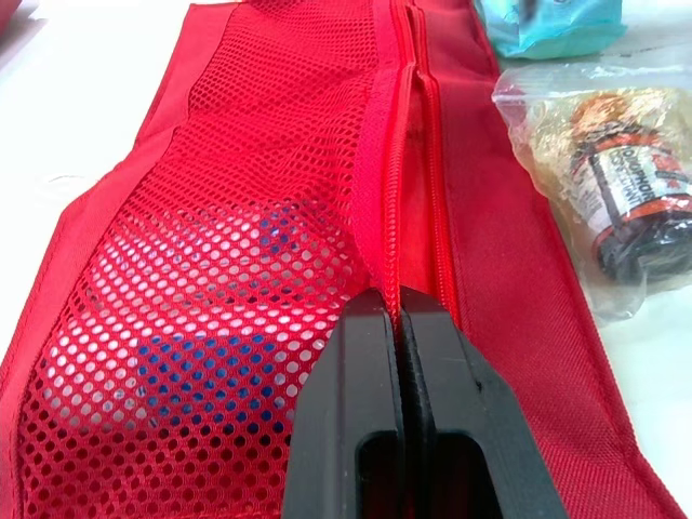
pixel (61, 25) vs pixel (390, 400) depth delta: 28.5 centimeters
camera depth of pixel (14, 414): 10.9 centimeters
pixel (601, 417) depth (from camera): 9.9 centimeters
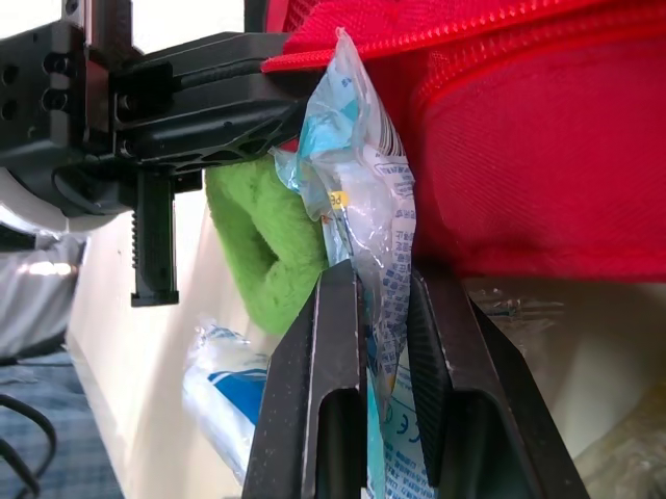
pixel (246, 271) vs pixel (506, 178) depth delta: 8.7 centimeters
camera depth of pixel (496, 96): 6.9 centimeters
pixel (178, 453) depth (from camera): 24.8 centimeters
